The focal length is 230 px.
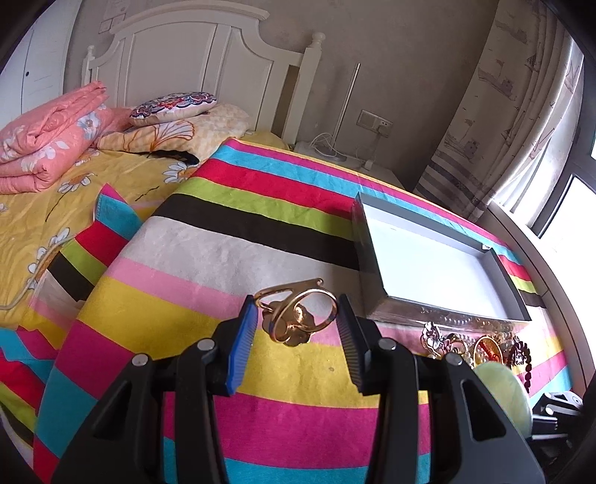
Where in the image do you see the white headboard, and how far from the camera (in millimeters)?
(194, 63), 768 millimeters

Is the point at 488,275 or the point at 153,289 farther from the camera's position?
the point at 488,275

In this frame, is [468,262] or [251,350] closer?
[251,350]

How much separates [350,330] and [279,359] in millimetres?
68

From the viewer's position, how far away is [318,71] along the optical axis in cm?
82.7

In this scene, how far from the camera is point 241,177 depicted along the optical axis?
299 mm

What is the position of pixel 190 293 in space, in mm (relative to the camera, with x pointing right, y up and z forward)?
(-77, -35, 152)

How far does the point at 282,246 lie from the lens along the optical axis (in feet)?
0.71

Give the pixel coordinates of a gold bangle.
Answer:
(298,311)

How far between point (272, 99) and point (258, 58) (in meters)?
0.23

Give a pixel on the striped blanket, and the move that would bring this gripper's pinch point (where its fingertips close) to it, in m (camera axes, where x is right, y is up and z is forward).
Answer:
(231, 231), offset (-0.062, 0.048, 0.083)

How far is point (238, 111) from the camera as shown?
0.89 meters

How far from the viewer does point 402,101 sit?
867 millimetres

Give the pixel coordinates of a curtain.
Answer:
(502, 123)

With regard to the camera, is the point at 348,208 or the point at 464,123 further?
the point at 464,123

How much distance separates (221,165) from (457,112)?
991 mm

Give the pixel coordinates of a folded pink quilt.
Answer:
[48,141]

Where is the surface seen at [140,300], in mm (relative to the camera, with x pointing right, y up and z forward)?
(-113, -40, 133)

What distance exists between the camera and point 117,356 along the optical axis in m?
0.10

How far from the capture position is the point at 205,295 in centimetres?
15.5

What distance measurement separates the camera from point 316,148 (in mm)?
976

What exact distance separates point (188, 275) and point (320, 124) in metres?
1.05
